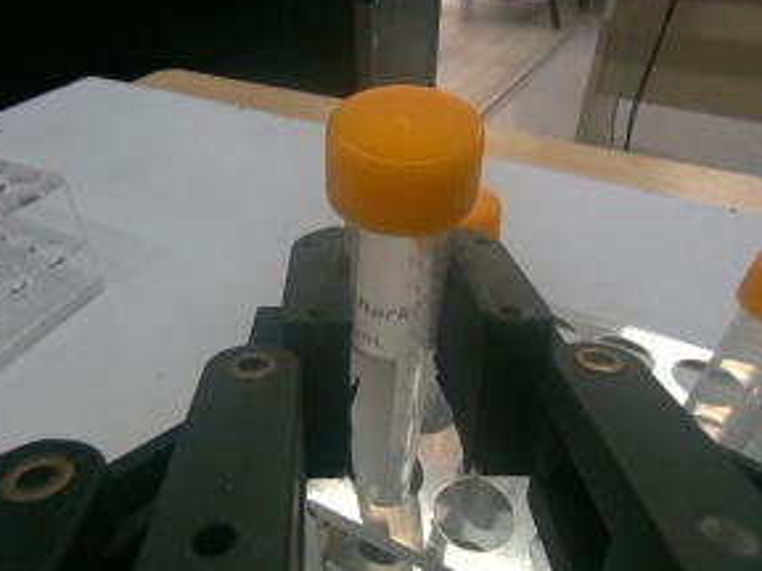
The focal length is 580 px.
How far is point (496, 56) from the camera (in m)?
2.808
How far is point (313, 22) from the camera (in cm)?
143.9
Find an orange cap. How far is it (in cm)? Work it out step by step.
Position in the image: (403, 136)
Edge pixels: (326, 159), (480, 159)
Size in the image = 480 - 326 = 154 px
True size ≈ 1.8 cm
Depth = focal length * true size / size in the image = 580 * 1.8 / 154 = 6.8 cm
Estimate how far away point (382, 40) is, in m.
1.671
